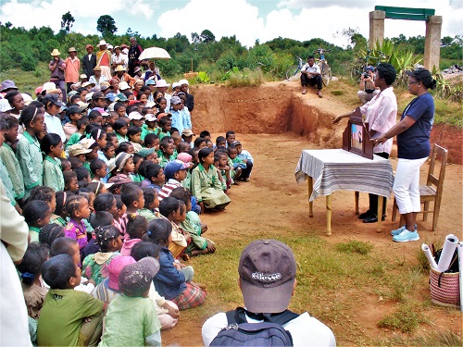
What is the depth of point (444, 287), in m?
4.406
